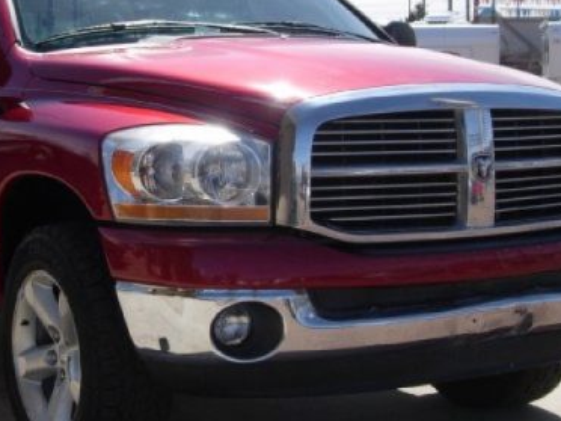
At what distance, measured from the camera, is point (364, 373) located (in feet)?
12.5

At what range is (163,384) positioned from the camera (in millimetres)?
3784

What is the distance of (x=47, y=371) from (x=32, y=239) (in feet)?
1.54

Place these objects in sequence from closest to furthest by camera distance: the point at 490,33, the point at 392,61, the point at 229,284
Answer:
the point at 229,284 → the point at 392,61 → the point at 490,33

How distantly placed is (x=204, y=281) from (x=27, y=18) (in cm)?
172

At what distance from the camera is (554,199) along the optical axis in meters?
4.44

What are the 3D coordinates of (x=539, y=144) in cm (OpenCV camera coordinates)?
(87, -22, 439)

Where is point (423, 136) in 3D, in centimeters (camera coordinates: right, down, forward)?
(44, -23, 404)

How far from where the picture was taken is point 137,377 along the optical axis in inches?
157

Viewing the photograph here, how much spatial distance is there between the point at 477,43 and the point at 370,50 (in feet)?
77.6

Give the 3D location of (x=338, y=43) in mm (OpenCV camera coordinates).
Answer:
(221, -641, 4920)

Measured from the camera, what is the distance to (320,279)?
12.2 feet

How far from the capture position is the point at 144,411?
4.02m

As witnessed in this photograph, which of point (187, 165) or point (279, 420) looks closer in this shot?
point (187, 165)

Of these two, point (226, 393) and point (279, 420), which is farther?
point (279, 420)

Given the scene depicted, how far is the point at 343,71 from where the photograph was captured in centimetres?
416

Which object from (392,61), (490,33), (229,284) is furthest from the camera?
(490,33)

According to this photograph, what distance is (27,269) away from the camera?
4273 mm

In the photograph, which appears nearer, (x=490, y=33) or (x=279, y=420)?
(x=279, y=420)

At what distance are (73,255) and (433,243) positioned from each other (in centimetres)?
114

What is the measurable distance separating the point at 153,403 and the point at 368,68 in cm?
130

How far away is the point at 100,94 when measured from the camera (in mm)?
4244

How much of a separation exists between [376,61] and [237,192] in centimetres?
90
